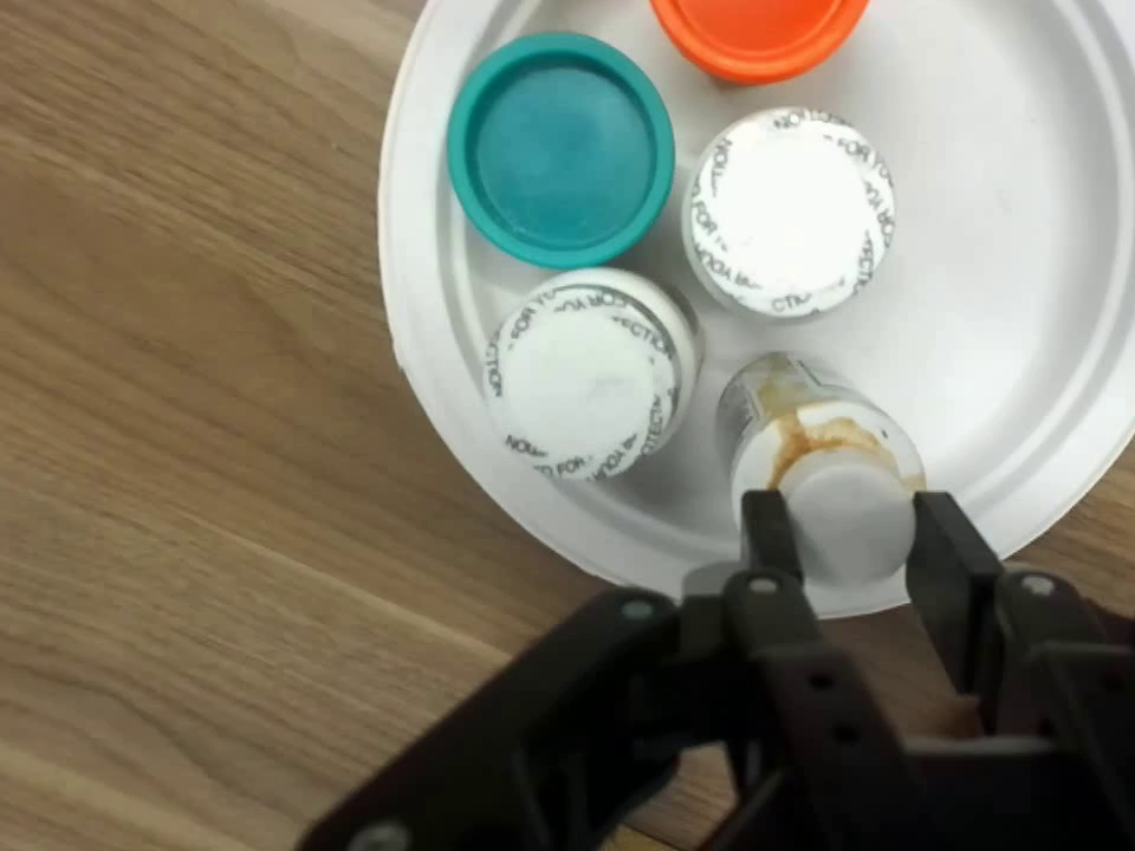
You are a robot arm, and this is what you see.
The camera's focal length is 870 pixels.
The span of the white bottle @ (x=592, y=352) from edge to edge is 4.0 centimeters.
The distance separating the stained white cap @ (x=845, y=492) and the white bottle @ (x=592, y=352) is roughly 5.6 centimeters.
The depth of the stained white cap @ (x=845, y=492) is 16.2 centimeters.
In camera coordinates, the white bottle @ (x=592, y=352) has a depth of 17.2 centimeters.
